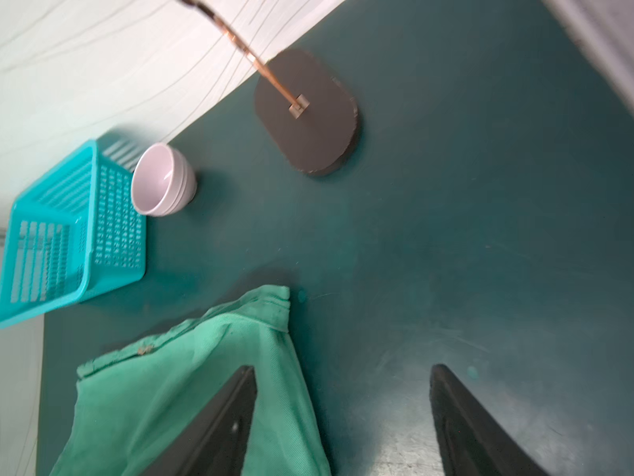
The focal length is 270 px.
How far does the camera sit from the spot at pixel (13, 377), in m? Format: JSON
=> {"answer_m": 0.64}
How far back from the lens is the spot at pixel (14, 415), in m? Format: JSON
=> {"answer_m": 0.63}
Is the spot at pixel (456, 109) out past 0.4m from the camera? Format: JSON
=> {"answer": false}
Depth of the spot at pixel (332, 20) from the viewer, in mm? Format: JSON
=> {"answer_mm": 410}
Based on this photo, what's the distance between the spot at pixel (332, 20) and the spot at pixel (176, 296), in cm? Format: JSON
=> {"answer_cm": 49}
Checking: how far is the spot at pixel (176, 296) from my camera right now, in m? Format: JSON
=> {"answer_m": 0.47}
